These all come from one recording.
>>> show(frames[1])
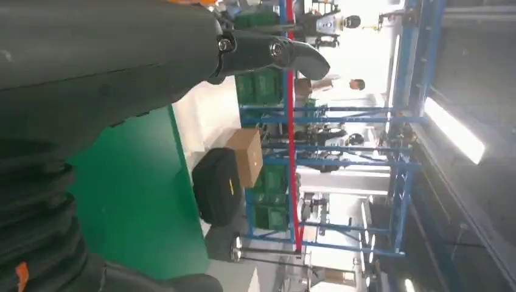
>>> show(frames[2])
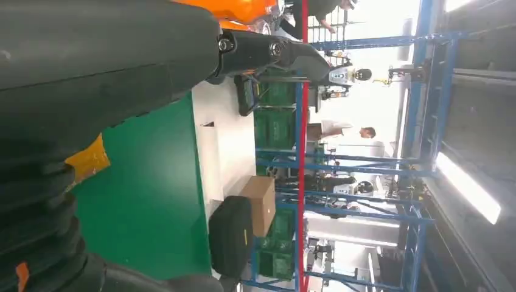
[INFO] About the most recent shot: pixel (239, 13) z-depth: 0.56 m
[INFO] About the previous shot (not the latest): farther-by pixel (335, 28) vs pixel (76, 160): 2.82 m
